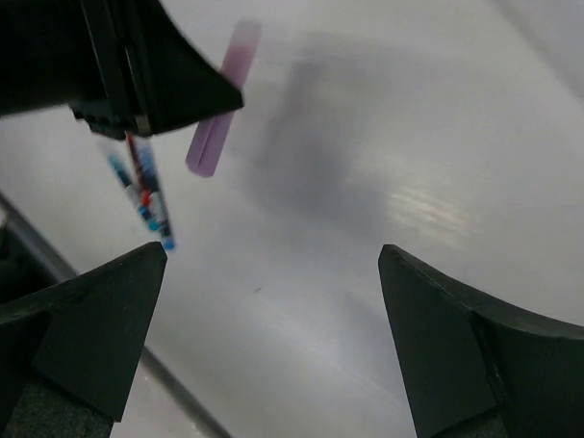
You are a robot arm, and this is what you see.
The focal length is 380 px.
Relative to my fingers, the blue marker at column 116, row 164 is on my left.
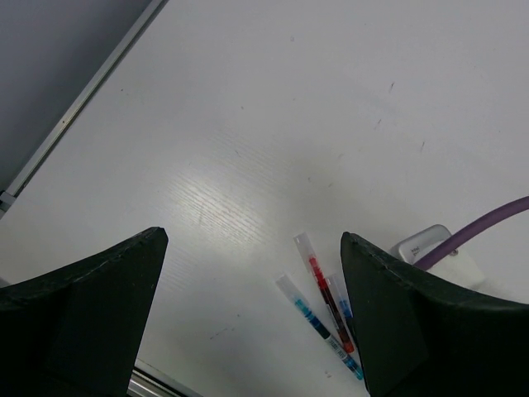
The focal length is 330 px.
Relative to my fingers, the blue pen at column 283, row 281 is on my right.
